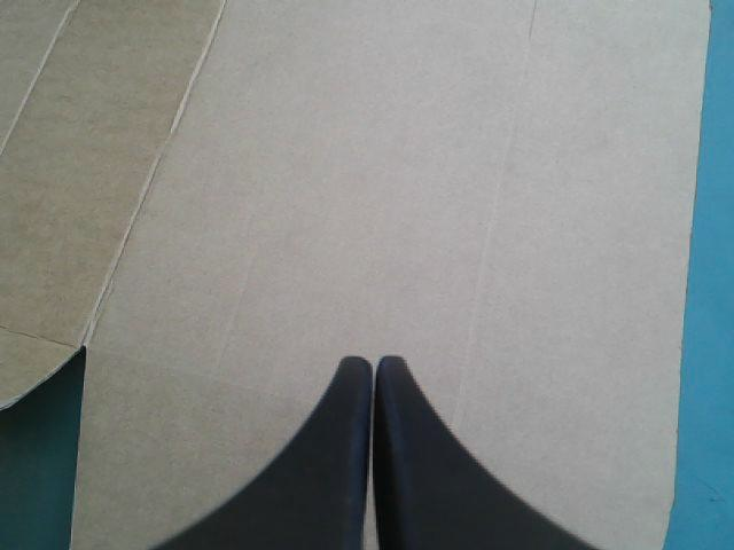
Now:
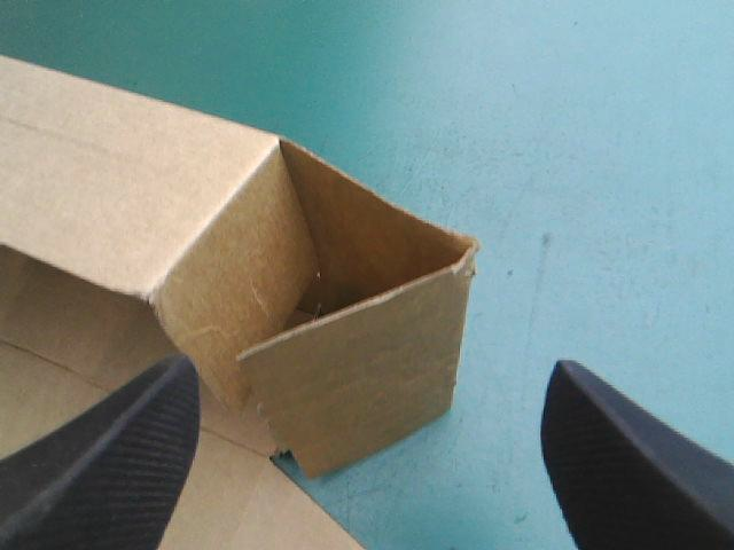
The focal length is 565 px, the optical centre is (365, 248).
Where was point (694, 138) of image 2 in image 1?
out of view
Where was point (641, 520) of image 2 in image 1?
on the gripper
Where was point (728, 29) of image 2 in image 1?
out of view
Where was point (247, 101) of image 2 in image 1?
out of view
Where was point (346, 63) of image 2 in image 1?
out of view
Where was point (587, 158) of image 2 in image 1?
out of view
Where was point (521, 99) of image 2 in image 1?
out of view
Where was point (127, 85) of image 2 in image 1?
out of view
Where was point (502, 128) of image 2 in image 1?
out of view
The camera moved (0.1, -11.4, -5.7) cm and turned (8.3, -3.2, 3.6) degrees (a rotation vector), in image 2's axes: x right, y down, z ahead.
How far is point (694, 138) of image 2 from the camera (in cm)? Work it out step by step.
Same point in image 1: out of view, so can't triangulate
Depth ≈ 43.9 cm
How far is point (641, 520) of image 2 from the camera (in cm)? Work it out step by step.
Same point in image 1: it moves with the camera, so can't triangulate
Depth ≈ 8.4 cm
